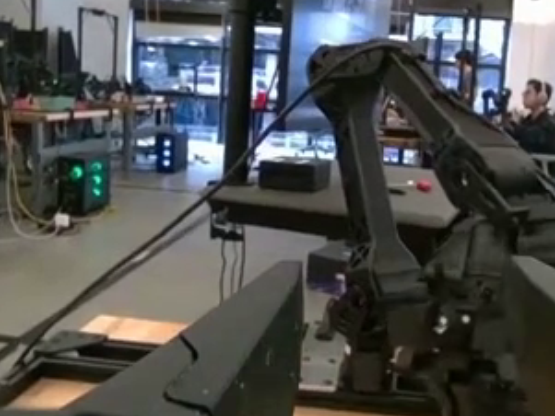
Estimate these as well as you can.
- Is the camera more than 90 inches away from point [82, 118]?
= Yes
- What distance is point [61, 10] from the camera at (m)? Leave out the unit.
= 5.479
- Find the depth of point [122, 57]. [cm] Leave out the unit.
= 554.2
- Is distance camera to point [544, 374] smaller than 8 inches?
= Yes
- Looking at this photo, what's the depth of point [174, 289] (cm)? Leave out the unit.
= 336.9
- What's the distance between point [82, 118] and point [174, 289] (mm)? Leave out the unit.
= 2307
